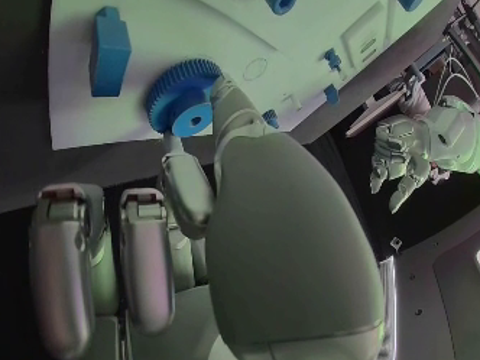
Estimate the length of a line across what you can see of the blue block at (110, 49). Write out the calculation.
Actual size: about 3.2 cm
Endpoints: (110, 6), (110, 96)
Size in the image = 96 - 6 = 90 px
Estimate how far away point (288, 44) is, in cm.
12.7
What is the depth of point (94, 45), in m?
0.059
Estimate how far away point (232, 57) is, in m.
0.129
